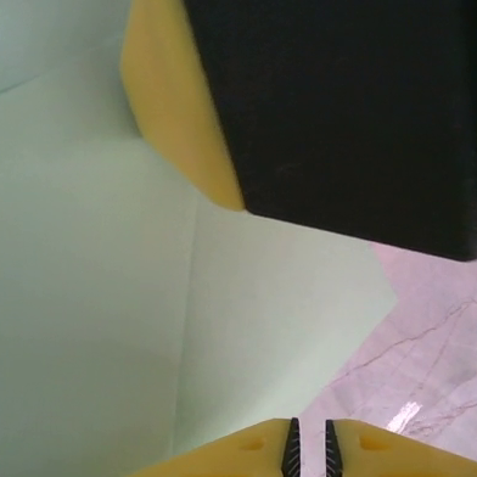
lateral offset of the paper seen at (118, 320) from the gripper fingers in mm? 38 millimeters left.
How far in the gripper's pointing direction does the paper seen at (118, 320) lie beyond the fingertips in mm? It's 11 millimeters.
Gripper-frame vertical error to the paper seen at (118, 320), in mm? Move 21 millimeters up.
